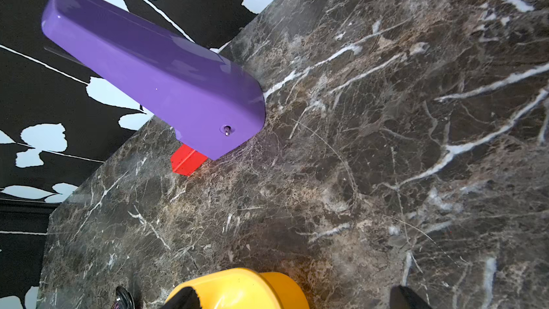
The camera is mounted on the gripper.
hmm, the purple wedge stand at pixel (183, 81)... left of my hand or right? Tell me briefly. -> Left, that's it.
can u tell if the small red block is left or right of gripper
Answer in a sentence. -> I'm going with left.
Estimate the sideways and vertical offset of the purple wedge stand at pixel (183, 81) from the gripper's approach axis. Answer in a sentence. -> The gripper should go 11.3 cm to the left and 6.3 cm up.
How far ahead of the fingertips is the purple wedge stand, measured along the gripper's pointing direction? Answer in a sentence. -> The purple wedge stand is 17.3 cm ahead.
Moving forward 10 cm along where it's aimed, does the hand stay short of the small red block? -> yes
